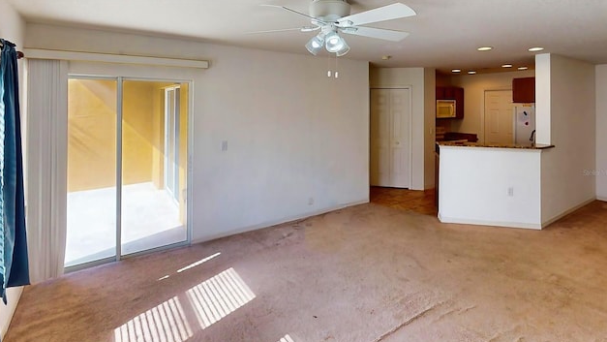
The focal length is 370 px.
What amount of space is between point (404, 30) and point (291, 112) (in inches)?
74.9

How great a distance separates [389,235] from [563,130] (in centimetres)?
314

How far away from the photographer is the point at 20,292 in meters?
2.95

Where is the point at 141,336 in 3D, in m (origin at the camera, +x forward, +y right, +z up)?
(2.39, -1.05, -1.08)

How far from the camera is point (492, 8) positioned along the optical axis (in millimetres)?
2939

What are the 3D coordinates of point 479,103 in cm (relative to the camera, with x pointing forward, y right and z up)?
(805, 387, 149)

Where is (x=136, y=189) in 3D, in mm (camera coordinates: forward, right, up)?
(3942, -1788, -198)

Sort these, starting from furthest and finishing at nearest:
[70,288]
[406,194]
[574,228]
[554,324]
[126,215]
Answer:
[406,194] → [574,228] → [126,215] → [70,288] → [554,324]

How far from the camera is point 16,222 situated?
243 centimetres

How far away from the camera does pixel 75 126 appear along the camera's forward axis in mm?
3530

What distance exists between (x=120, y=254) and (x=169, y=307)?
1379 millimetres

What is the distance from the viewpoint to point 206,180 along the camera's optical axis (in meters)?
4.33

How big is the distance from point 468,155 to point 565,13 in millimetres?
2195

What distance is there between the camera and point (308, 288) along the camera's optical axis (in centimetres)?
307

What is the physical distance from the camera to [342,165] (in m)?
5.71

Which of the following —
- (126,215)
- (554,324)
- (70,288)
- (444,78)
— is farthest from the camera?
(444,78)

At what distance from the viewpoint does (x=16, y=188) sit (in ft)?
7.90

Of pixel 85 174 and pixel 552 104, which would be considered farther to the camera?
pixel 552 104

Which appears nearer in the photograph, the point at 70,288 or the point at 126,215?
the point at 70,288

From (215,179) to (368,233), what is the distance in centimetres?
199

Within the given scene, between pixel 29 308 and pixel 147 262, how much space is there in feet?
3.57

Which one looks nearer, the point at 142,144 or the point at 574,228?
the point at 142,144

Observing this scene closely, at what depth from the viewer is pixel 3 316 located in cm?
240
